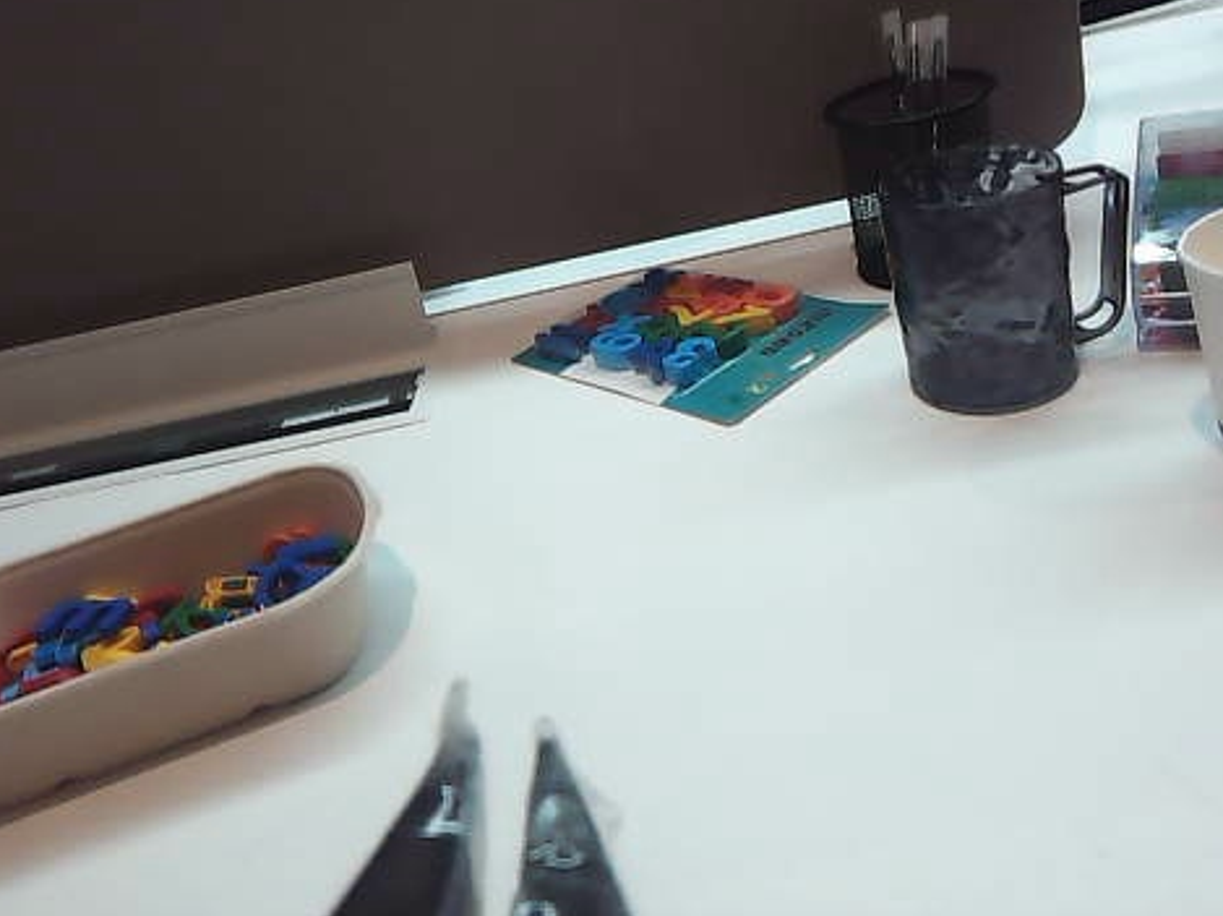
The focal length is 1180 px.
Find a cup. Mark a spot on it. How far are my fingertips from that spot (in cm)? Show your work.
Where the fingertips would meet: at (501, 753), depth ≈ 9.6 cm
Cup: at (971, 215), depth ≈ 48.0 cm
Ahead = object depth − fingertip depth = 48.0 − 9.6 = 38.4 cm
Right of the fingertips ≈ 15.4 cm
Down from the fingertips ≈ -6.8 cm
Distance = √(ahead² + right² + down²) = √(38.4² + 15.4² + (-6.8)²) = 41.9 cm
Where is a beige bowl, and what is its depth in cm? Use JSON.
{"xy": [103, 718], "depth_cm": 41.1}
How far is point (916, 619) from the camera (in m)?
0.404
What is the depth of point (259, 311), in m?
0.731
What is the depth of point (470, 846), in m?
0.359
